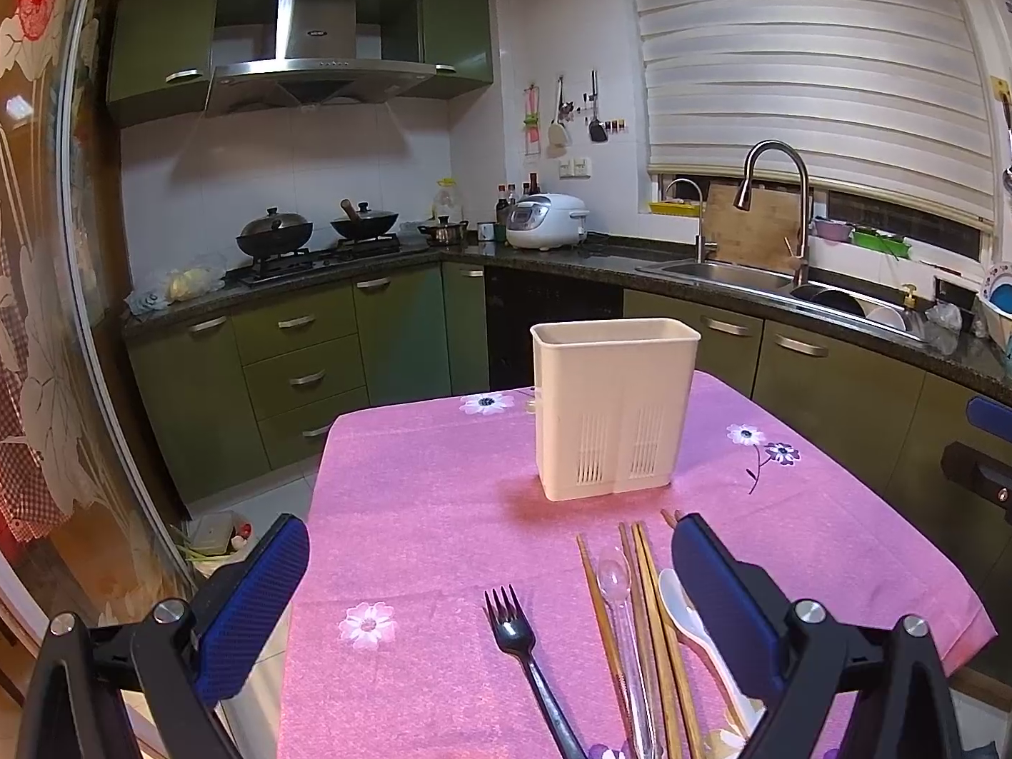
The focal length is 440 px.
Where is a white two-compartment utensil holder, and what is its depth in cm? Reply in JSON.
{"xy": [614, 382], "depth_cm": 35.2}
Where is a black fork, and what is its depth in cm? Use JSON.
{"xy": [515, 636], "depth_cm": 26.6}
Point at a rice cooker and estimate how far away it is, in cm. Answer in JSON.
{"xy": [543, 220], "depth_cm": 146.9}
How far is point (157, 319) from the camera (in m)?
1.118
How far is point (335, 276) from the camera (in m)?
1.488
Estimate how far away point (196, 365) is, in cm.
125.4
